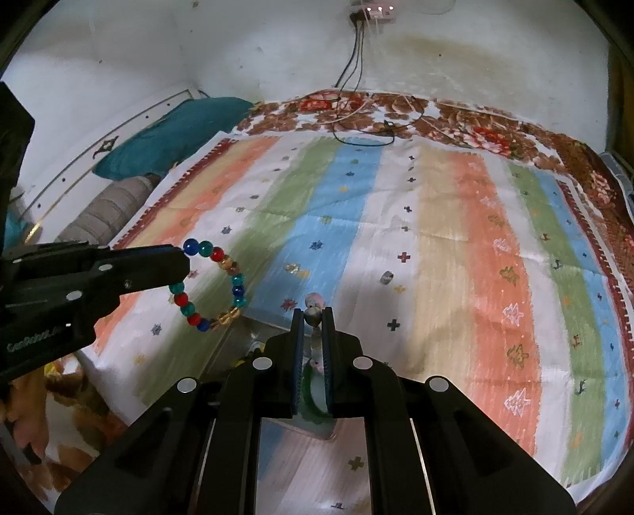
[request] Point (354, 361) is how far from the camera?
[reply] Point (354, 361) is at a depth of 7.9 cm.
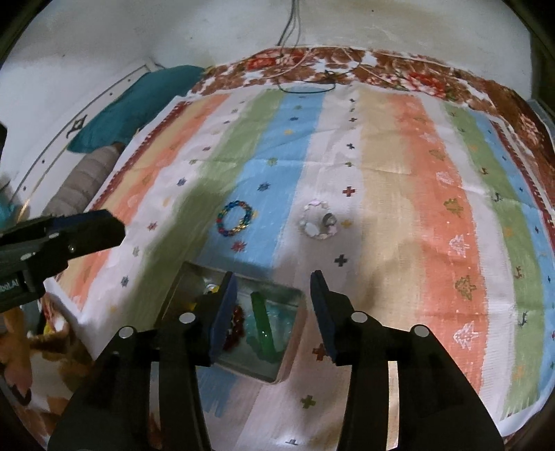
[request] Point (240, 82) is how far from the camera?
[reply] Point (240, 82) is at a depth of 69.3 cm.
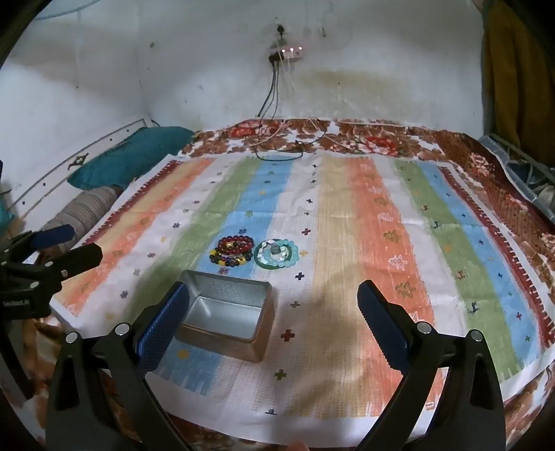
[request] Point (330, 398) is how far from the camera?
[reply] Point (330, 398) is at a depth of 18.6 cm.
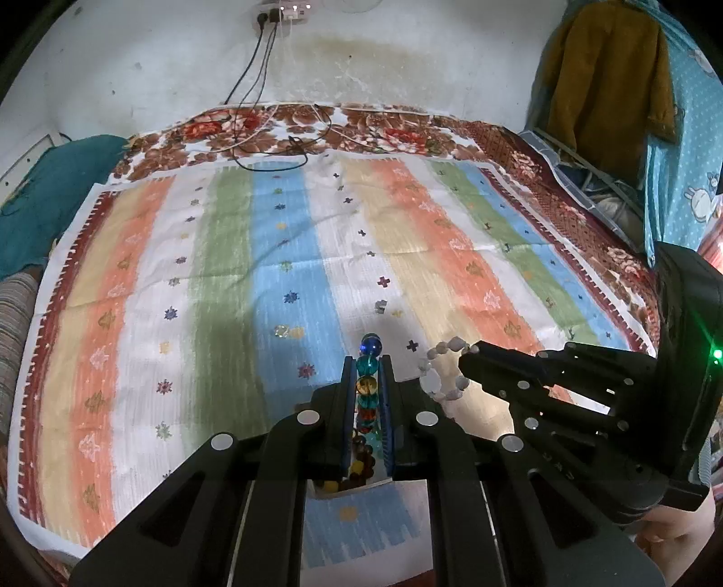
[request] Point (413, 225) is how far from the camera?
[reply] Point (413, 225) is at a depth of 53.9 cm.
